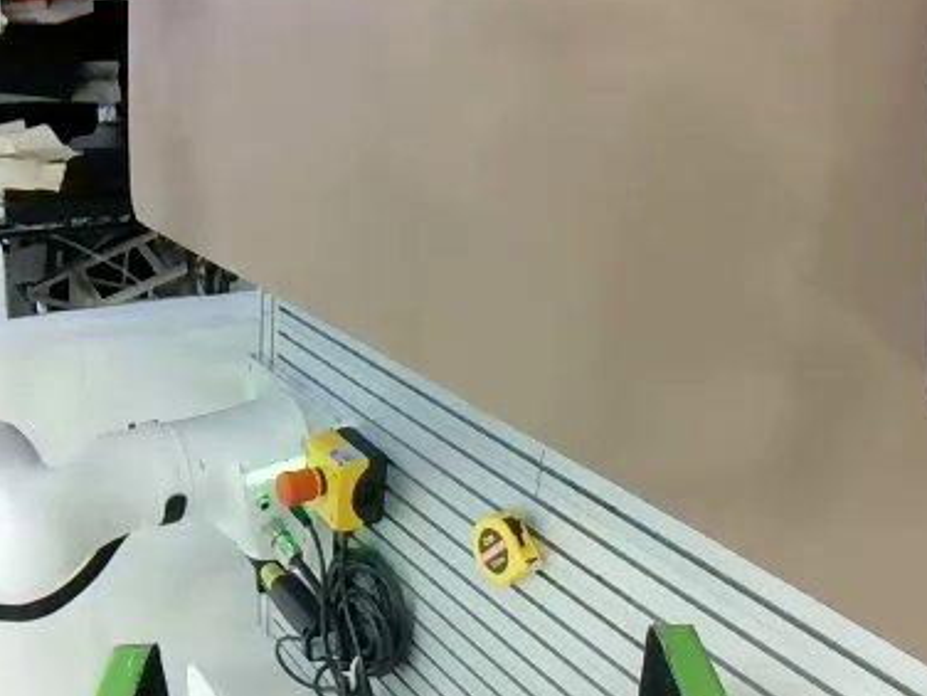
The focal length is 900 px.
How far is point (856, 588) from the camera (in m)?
0.332
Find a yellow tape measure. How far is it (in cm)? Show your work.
Location: (506, 551)
Endpoints: (487, 516), (521, 579)
Apparent span = sqrt((521 - 487)^2 + (579 - 516)^2) = 72 px
Real span ≈ 6.0 cm
Distance from the camera = focal length * real span / apparent span = 900 * 6.0 / 72 = 75.0 cm
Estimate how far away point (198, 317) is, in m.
2.223
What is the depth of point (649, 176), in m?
0.394
